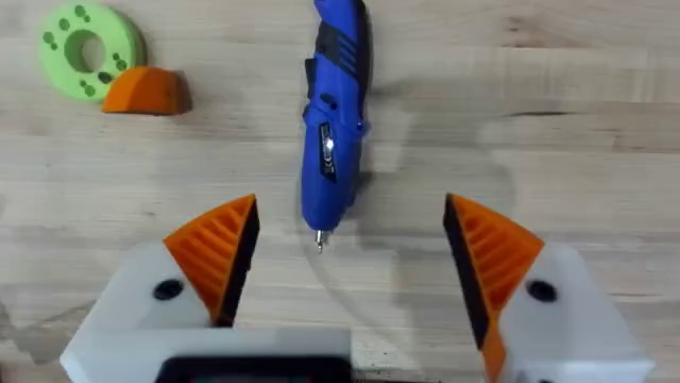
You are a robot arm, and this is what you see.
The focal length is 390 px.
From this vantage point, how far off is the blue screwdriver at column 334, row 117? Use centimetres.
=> 32.6 centimetres.
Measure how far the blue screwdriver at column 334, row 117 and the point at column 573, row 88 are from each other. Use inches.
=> 8.7 inches.
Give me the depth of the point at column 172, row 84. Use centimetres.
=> 35.1 centimetres.
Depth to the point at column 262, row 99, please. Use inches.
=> 14.5 inches.
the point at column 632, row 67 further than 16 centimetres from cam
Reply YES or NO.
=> YES.
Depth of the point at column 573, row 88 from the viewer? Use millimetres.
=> 353 millimetres.
